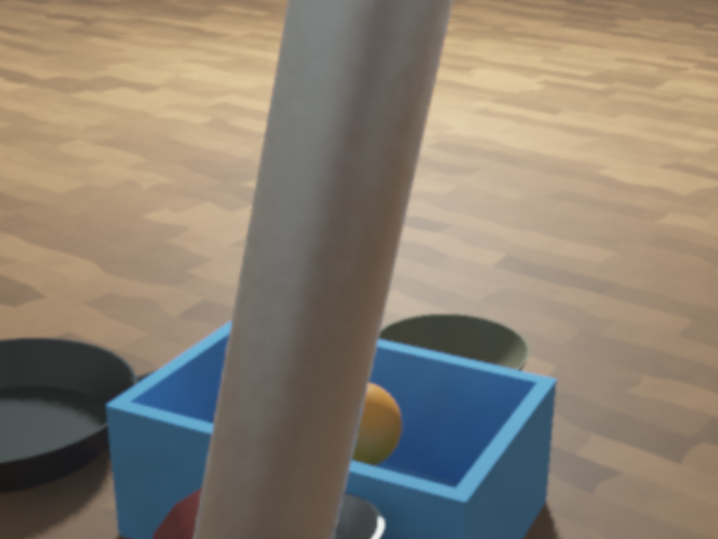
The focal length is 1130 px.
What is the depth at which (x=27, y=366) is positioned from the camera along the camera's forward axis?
3.828 feet

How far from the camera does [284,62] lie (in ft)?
1.514

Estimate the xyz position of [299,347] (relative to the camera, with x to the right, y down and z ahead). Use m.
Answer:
(-0.025, 0.033, 0.482)

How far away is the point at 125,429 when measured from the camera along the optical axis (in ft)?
2.922

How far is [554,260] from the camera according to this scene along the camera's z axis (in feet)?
4.912

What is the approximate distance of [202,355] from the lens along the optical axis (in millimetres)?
978

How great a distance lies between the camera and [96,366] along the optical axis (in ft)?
3.767

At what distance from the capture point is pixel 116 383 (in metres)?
1.121

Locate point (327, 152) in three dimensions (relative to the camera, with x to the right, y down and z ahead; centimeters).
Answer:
(-1.2, -4.7, 45.5)

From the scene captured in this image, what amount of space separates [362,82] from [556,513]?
0.607m

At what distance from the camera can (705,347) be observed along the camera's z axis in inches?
49.33

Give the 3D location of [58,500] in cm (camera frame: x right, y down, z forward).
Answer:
(-25.3, 19.7, 98.3)

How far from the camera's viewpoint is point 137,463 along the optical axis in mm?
898
